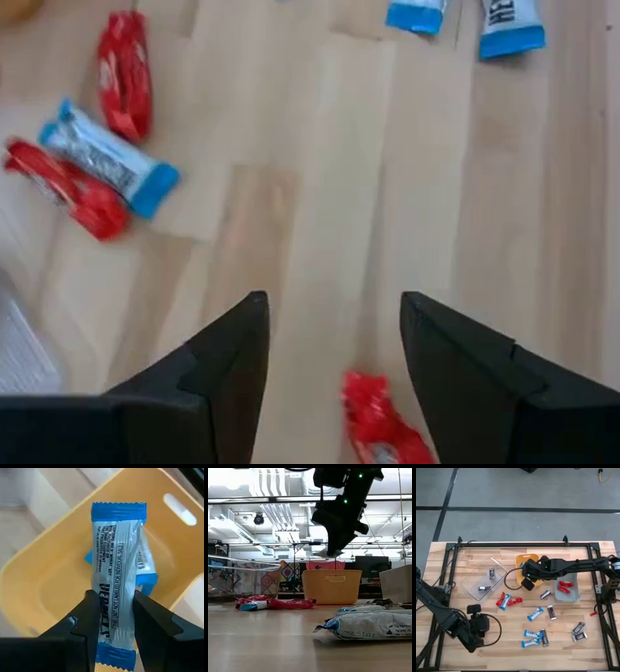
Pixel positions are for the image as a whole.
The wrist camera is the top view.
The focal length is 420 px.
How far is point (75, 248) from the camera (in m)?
0.248
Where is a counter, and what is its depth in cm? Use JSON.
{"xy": [268, 194], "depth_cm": 24.3}
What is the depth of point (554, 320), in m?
0.216
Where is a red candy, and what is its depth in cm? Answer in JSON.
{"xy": [379, 419], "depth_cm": 19.6}
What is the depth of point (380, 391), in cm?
20.2
